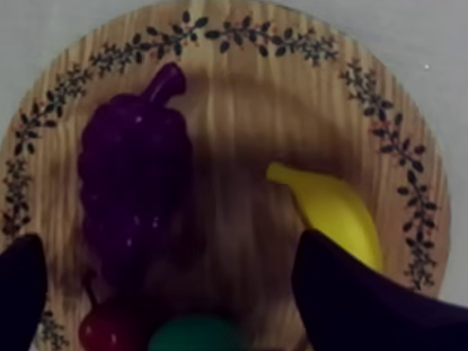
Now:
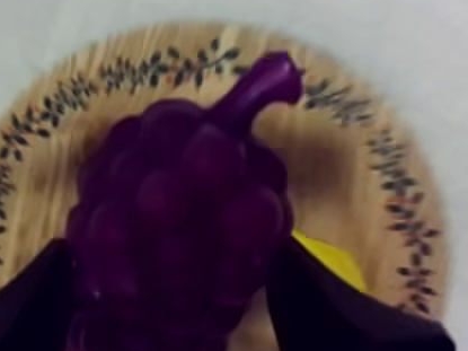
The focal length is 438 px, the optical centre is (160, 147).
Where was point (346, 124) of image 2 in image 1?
[318, 62]
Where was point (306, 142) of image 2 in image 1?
[283, 86]
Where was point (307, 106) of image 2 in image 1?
[279, 53]
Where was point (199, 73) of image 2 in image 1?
[177, 44]
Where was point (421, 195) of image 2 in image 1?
[400, 116]
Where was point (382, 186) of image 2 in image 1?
[364, 113]
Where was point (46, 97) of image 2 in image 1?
[48, 91]
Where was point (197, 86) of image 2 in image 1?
[178, 54]
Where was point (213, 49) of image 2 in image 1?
[185, 21]
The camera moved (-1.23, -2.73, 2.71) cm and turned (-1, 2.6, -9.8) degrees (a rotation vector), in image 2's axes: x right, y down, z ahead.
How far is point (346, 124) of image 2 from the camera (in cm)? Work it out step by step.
Same point in image 1: (318, 62)
Lens distortion: too large to triangulate
Estimated depth ≈ 23.3 cm
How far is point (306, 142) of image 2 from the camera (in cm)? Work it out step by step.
Same point in image 1: (283, 86)
Lens distortion: too large to triangulate
Estimated depth ≈ 24.2 cm
